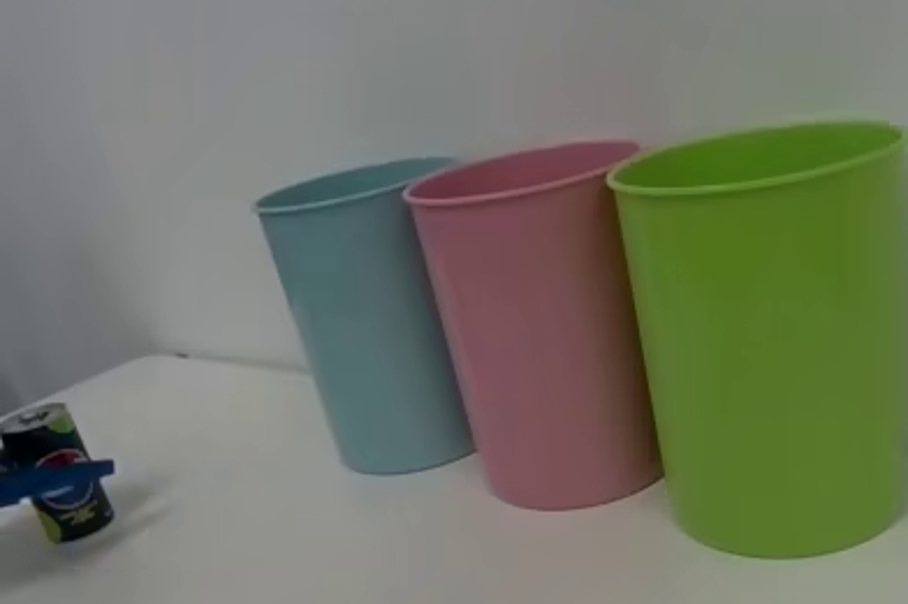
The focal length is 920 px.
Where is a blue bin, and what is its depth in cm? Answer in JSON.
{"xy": [374, 320], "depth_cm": 66.1}
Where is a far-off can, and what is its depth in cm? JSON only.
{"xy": [77, 519], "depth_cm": 72.7}
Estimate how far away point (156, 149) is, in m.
0.937
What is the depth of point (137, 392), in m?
1.037
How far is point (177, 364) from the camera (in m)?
1.092
